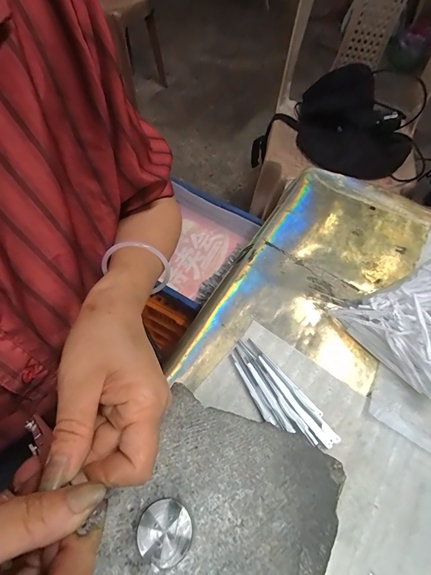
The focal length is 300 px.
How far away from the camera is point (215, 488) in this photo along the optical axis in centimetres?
21.8

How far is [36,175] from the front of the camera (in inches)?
8.15

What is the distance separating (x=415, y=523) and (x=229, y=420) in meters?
0.185

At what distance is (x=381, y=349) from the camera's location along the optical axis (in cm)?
32.8

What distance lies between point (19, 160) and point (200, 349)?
0.230 m

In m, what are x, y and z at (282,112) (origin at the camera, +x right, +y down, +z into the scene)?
(0.193, -0.507, 0.883)

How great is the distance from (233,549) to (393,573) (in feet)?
0.470

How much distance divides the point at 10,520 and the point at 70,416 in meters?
0.049

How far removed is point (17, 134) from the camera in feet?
0.634

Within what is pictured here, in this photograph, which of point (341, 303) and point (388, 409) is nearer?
point (388, 409)

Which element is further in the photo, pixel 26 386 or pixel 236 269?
pixel 236 269

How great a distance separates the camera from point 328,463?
0.229 metres

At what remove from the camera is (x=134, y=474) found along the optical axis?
0.162m

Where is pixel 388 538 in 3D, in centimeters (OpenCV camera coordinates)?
(14.2, 20.6, 25.0)

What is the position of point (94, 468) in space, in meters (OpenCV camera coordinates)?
(-0.066, 0.099, 0.167)

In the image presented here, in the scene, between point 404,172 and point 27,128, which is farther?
point 404,172

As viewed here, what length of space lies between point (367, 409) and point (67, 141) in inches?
14.19

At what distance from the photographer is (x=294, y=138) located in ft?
2.792

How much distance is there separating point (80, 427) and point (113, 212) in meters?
0.187

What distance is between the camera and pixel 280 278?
1.274ft

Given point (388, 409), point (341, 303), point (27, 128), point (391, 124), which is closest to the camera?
point (27, 128)

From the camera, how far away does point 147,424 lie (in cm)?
17.0

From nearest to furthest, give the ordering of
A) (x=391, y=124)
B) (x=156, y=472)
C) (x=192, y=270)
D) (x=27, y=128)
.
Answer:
1. (x=27, y=128)
2. (x=156, y=472)
3. (x=192, y=270)
4. (x=391, y=124)
